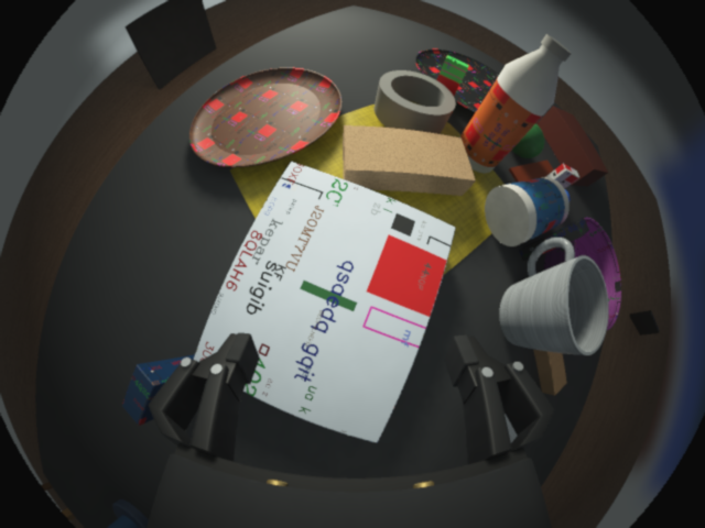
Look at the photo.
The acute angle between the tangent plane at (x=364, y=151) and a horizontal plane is 0 deg.
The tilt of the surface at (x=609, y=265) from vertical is 8 deg.
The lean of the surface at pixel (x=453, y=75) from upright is 0 deg.
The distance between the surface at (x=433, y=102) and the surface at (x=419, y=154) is 14.1 centimeters.
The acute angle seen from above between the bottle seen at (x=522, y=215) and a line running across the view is 19 deg.
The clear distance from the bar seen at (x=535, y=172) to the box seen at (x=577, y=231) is 9.5 centimeters.
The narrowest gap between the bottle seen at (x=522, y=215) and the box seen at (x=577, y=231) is 0.5 centimeters.
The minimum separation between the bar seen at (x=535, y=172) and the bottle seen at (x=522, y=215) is 2.0 centimeters.
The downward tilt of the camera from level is 75 deg.
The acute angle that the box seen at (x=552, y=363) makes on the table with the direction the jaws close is 69 deg.
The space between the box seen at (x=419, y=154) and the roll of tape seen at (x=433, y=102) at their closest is 2.1 centimeters.
